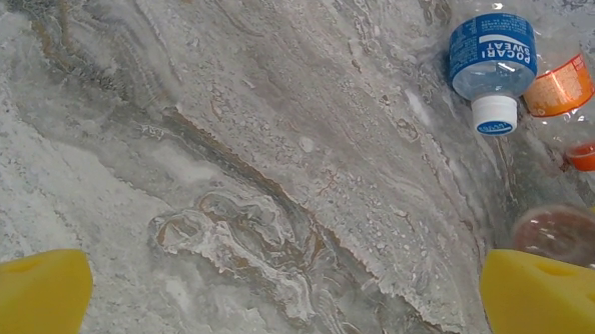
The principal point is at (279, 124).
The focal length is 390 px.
- How far is the blue label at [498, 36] from the closed-fingertip point along each camera axis (x right, y down, z forward)? Report x, y, z in cm, measured from the fingertips.
= (16.7, -10.3, 20.7)
